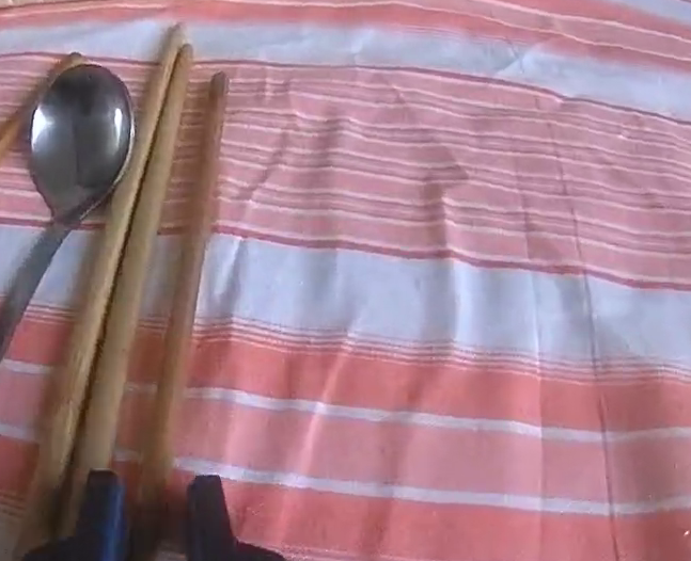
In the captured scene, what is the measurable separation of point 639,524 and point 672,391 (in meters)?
0.04

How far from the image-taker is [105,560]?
8.3 cm

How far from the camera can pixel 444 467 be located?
13.4 cm

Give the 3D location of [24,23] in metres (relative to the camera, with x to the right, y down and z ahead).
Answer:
(-0.128, -0.112, 0.237)

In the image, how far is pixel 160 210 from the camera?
171 mm

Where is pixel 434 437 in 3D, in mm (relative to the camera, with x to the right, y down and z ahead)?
(20, 33, 138)

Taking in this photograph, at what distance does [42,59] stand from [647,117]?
22.4cm

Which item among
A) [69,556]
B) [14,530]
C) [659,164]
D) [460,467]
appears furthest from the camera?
[659,164]

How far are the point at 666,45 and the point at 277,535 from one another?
0.26 m

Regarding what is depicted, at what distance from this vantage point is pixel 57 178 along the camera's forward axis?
0.555 feet

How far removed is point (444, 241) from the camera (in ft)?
0.57

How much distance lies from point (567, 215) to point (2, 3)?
0.25 meters

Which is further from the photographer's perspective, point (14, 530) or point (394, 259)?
point (394, 259)

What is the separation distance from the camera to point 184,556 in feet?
0.38

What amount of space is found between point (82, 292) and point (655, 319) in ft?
0.49

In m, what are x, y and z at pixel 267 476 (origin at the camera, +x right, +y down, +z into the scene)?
(-0.015, 0.040, 0.129)

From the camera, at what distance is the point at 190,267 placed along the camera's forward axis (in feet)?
0.53

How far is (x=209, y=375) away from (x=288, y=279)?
33mm

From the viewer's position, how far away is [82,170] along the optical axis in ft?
0.55

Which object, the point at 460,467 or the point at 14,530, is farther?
the point at 460,467

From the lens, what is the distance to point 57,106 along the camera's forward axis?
17.2cm

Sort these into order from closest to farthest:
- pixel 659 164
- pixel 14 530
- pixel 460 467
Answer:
pixel 14 530 < pixel 460 467 < pixel 659 164

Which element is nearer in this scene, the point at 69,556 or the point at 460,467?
the point at 69,556
